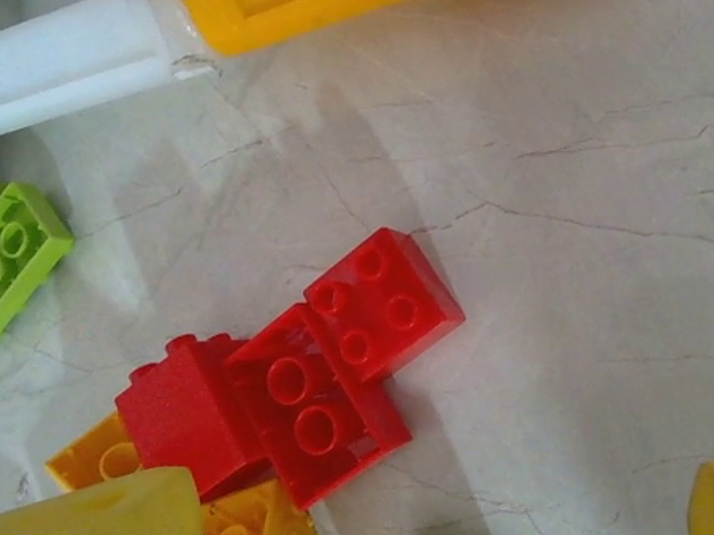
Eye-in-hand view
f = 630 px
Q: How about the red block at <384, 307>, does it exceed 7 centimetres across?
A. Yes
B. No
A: B.
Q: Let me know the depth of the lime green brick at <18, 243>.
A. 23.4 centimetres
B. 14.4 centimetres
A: A.
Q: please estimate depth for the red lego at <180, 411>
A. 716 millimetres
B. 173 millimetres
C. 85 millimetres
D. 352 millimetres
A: B.
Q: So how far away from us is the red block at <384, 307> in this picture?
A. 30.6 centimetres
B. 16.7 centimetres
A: B.
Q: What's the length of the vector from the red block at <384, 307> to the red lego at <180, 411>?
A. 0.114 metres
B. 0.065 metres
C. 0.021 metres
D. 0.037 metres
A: B.
